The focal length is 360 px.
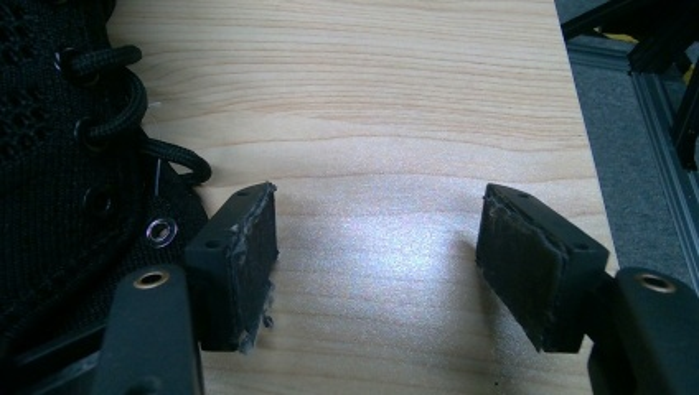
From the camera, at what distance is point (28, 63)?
0.264 ft

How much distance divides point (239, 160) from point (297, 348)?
0.07 meters

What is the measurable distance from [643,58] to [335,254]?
1.24 meters

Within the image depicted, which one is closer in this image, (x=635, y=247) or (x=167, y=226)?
(x=167, y=226)

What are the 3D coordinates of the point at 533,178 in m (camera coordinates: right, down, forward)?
(0.064, -0.006, 0.124)

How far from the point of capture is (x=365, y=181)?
0.12 metres

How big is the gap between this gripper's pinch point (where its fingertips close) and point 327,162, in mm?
28

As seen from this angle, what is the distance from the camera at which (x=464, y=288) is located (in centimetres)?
10.5

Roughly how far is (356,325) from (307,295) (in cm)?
1.6

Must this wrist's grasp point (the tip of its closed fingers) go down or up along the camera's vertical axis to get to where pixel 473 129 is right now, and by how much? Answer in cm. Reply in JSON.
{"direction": "up", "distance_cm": 3.2}

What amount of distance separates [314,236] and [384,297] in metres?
0.03

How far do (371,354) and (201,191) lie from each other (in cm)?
7.5

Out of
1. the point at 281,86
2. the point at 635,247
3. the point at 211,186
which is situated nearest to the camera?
the point at 211,186

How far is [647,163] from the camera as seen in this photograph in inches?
33.42

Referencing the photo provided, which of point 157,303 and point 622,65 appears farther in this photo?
point 622,65

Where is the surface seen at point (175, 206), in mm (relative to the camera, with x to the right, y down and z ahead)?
(-55, 3, 113)

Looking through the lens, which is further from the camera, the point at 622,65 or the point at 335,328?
the point at 622,65

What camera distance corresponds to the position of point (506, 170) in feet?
0.41

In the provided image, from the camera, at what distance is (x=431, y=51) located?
6.05 inches

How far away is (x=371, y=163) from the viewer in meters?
0.13

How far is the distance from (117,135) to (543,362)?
12.9 cm

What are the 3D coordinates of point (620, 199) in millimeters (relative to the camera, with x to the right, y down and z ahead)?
(615, 7, 805)

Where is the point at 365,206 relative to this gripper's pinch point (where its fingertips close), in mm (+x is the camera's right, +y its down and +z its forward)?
(-4, -3, 5)

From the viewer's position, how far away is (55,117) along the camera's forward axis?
84mm

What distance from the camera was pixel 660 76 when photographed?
0.99 metres

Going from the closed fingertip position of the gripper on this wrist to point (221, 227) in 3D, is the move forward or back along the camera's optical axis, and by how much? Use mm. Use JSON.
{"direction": "back", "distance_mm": 40}

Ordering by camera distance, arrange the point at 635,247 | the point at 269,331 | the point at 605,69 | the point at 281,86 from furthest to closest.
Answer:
the point at 605,69 → the point at 635,247 → the point at 281,86 → the point at 269,331
